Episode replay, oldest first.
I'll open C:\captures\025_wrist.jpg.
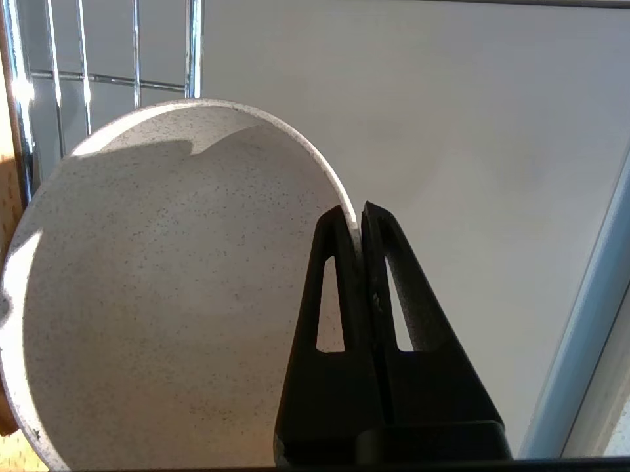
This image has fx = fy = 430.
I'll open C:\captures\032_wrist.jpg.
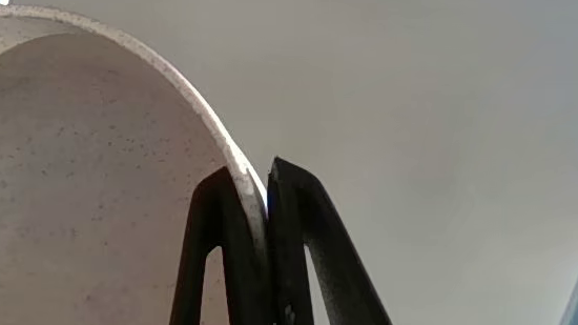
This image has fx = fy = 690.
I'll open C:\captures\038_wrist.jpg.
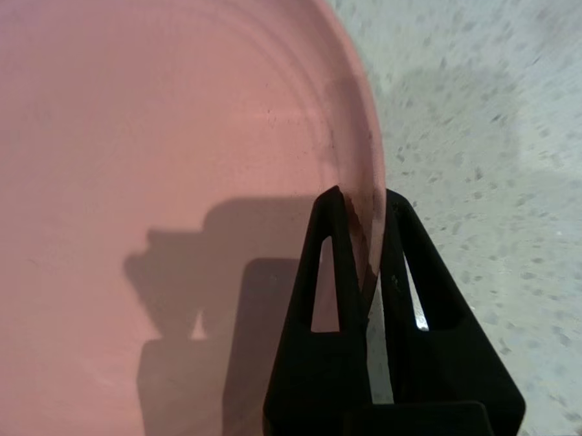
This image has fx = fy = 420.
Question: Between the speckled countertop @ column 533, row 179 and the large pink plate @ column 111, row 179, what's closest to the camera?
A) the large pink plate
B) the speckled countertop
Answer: B)

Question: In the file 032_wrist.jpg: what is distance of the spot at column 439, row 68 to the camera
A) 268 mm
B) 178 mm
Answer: A)

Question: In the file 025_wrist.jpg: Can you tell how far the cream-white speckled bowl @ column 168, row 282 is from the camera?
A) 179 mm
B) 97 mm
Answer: A)

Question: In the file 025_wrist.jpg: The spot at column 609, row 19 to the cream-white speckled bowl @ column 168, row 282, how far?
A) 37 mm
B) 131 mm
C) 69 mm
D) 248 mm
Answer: D)

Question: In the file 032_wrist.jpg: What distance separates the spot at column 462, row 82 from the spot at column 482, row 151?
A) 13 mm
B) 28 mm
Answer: B)

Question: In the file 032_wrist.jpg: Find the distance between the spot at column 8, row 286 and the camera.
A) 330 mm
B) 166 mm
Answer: B)

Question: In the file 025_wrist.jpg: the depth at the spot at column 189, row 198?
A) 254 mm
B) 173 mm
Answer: B)

